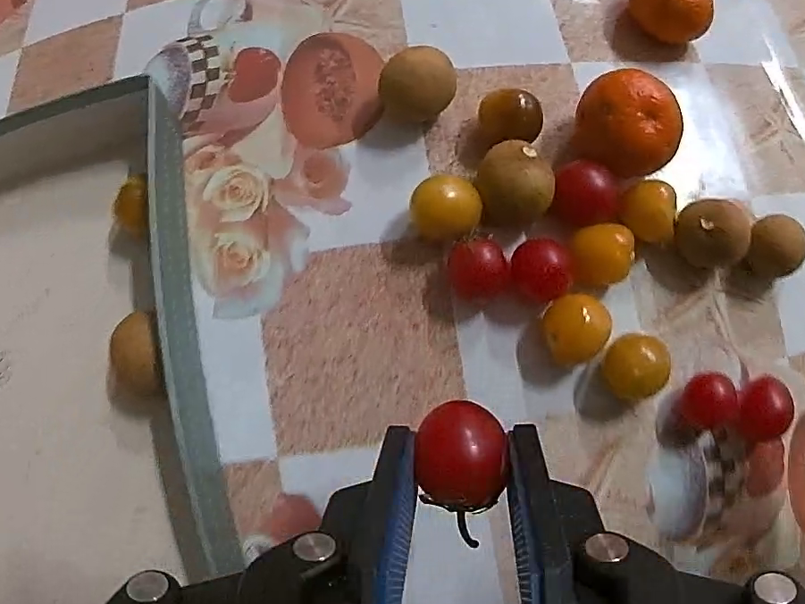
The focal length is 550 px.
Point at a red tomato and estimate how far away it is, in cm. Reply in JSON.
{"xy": [459, 449], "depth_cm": 10.9}
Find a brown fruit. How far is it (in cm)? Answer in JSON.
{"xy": [713, 228], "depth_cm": 17.2}
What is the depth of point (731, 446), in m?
0.180
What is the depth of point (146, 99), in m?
0.159
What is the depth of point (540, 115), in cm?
18.1
